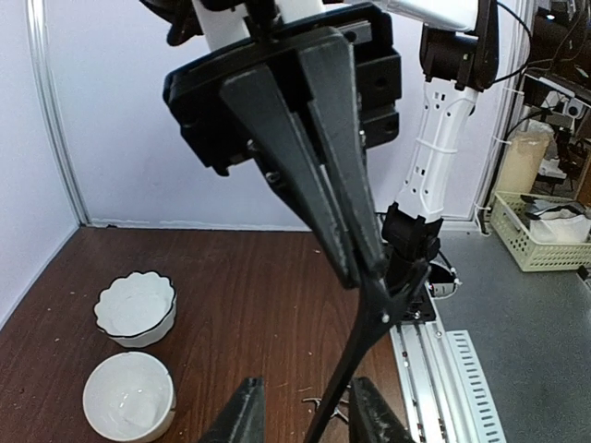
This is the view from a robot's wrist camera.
I'd like to know which is nearer the camera: the point at (78,241) or the point at (417,348).
Answer: the point at (417,348)
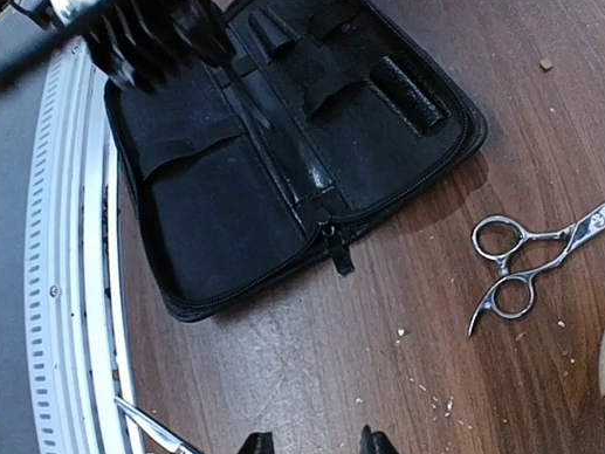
I'd like to know which is nearer the camera: the point at (427,421) or the point at (118,266).
Answer: the point at (427,421)
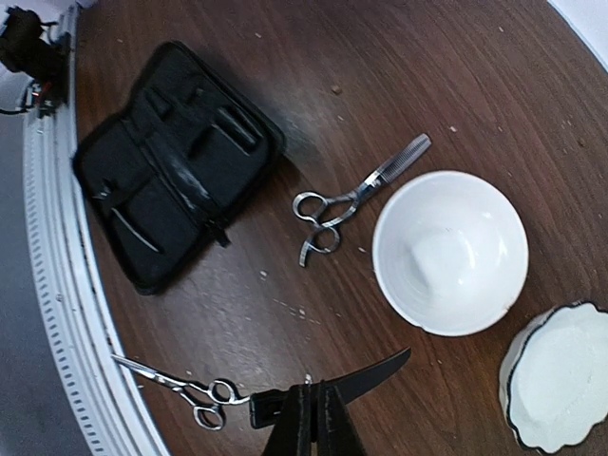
I'd like to know which is nearer the camera: the point at (224,333) or the point at (257,79).
Answer: the point at (224,333)
